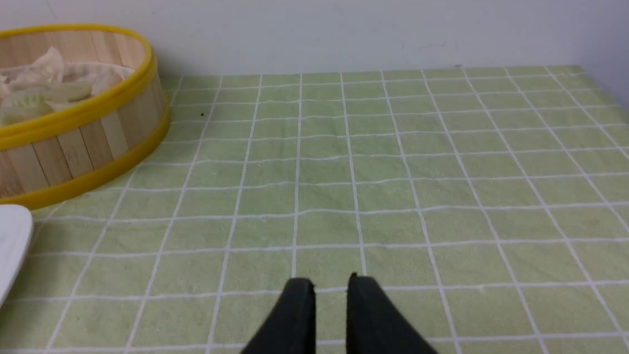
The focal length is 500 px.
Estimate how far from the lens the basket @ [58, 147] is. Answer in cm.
39.6 centimeters.
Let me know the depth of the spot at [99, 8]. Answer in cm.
57.4 centimeters.
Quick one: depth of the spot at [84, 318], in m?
0.314 meters.
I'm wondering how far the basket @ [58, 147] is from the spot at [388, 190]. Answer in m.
0.264 meters.
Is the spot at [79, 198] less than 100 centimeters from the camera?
Yes.
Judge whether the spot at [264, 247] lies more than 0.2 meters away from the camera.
Yes.
